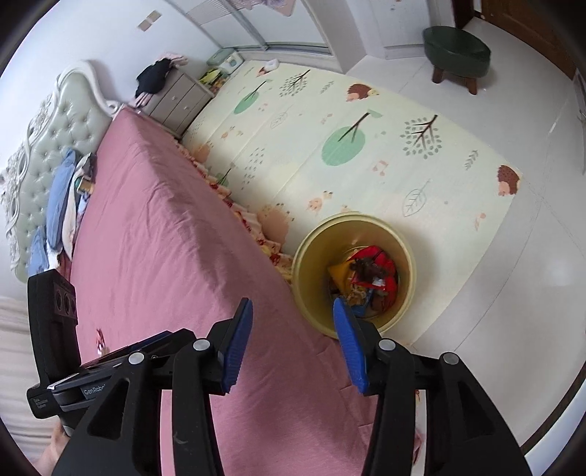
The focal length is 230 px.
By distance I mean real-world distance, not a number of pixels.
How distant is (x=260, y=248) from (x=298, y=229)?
0.306 meters

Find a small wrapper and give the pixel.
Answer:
(100,337)

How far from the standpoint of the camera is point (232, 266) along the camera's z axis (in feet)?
1.275

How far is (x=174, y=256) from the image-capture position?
1.224 ft

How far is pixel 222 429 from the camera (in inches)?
9.99

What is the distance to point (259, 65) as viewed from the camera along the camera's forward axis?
1.198m

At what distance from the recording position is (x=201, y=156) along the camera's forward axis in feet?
3.867

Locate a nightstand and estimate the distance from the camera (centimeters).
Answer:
(176,99), 115.0 centimeters

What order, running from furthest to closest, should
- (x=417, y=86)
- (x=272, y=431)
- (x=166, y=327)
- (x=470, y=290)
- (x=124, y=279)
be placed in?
(x=417, y=86) → (x=470, y=290) → (x=124, y=279) → (x=166, y=327) → (x=272, y=431)

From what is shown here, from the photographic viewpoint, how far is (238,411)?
0.249 meters

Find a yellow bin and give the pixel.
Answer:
(302,256)

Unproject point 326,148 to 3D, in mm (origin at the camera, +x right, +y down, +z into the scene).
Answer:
(140, -396, 844)

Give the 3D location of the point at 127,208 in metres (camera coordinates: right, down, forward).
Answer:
(-0.480, -0.111, 0.521)

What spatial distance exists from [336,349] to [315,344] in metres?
0.049

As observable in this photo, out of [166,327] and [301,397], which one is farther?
[166,327]

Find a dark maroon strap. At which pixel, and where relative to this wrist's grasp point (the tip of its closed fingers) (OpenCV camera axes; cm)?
(368, 269), offset (22.1, 3.0, 49.5)

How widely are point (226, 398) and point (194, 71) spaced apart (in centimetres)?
207.8

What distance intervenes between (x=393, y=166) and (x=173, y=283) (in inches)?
30.05

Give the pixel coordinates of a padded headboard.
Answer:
(70, 121)

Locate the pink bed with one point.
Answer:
(154, 234)

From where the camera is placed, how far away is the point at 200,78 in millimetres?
1351

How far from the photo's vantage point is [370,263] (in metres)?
0.627

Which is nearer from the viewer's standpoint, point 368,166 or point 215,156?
point 368,166
